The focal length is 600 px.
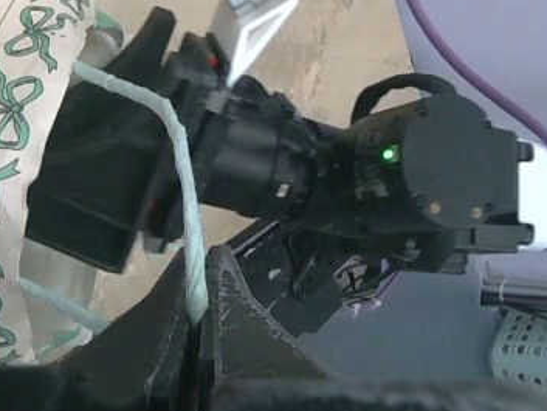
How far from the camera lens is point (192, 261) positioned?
128 millimetres

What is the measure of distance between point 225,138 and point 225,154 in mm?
14

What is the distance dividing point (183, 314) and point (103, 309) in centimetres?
41.8

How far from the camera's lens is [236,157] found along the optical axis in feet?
0.91

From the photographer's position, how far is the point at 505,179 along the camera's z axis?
0.26 m

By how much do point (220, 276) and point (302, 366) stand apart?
0.04 m

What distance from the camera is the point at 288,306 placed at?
2.097 feet

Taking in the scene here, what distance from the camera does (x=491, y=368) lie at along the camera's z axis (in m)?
0.94

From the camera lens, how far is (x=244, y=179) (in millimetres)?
282

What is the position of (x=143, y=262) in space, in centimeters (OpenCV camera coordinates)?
(-11.2, 4.9, 52.0)

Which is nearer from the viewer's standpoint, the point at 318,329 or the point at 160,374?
the point at 160,374

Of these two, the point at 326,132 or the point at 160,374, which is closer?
the point at 160,374

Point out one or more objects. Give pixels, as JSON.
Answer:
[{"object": "string handle", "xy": [189, 188]}]

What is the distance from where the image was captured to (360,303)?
0.72 m

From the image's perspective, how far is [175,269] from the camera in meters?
0.13

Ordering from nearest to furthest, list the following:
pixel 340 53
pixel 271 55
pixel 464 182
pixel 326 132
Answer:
pixel 464 182, pixel 326 132, pixel 271 55, pixel 340 53

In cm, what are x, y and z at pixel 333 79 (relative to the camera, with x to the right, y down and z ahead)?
(7.1, -14.9, 71.4)
